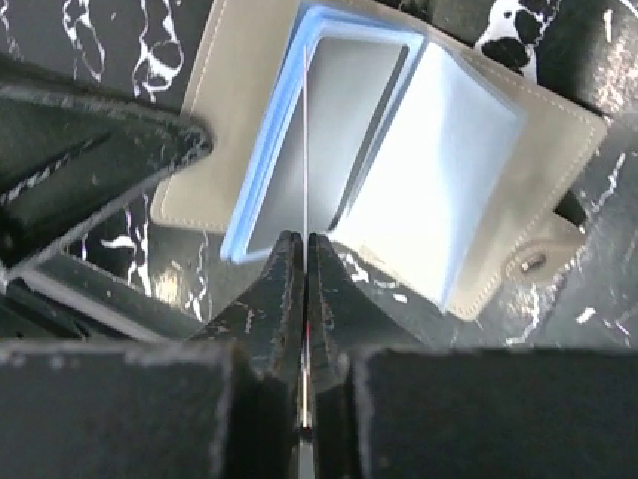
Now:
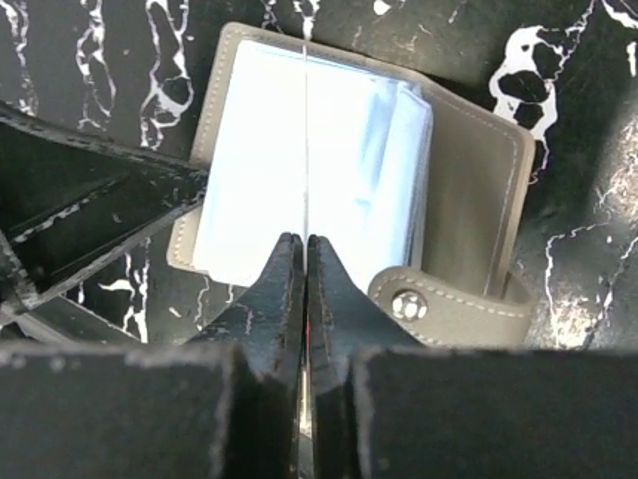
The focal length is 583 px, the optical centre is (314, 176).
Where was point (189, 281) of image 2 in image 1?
[188, 237]
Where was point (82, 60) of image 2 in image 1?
[68, 23]
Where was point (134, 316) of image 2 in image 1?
[137, 270]
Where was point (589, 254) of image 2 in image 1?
[564, 207]
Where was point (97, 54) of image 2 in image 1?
[83, 17]
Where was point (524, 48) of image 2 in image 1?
[507, 15]
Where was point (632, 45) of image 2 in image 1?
[609, 13]
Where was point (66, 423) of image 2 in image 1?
on the gripper
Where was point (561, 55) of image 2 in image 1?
[542, 22]
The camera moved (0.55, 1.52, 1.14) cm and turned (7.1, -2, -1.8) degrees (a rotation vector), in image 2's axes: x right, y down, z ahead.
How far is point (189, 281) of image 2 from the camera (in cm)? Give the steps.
In image 1: (188, 237)
Lens distortion: small
Corrected for the turn = (188, 237) rotated by (-7.1, 2, 1.8) degrees = (204, 307)
Parallax in y = 307 − 281 = 26 px
Pixels from centre = 307 − 176 = 131 px
Depth = (focal length × move down − pixels from centre × move ahead) ÷ parallax = (583 × 1.52 − 131 × 1.14) ÷ 26 = (886.16 − 149.34) ÷ 26 = 736.82 ÷ 26 = 28.3 cm
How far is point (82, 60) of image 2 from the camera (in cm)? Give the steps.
In image 1: (68, 23)
Lens distortion: small
Corrected for the turn = (68, 23) rotated by (-7.1, 2, 1.8) degrees = (101, 93)
Parallax in y = 93 − 60 = 33 px
Pixels from centre = 93 − 176 = -83 px
Depth = (focal length × move down − pixels from centre × move ahead) ÷ parallax = (583 × 1.52 − (-83) × 1.14) ÷ 33 = (886.16 − (-94.62)) ÷ 33 = 980.78 ÷ 33 = 29.7 cm
